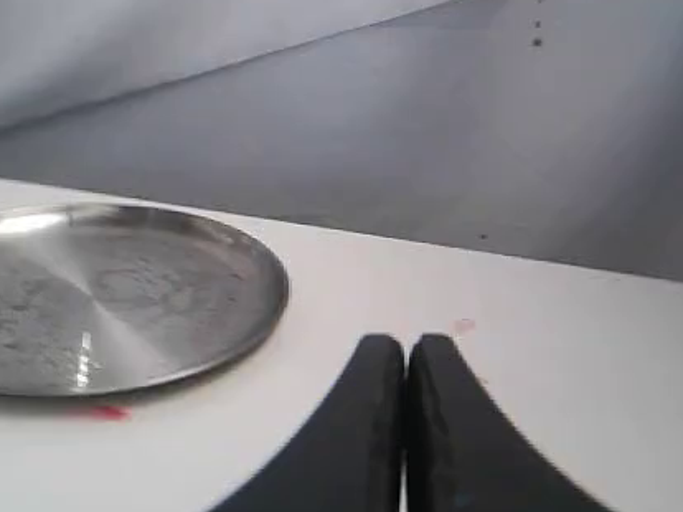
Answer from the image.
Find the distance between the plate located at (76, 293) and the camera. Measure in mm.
575mm
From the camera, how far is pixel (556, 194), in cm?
92.1cm
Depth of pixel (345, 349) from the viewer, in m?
0.550m
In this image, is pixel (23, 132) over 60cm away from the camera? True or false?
true
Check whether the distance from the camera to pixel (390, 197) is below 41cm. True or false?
false
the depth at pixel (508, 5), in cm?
83.9cm
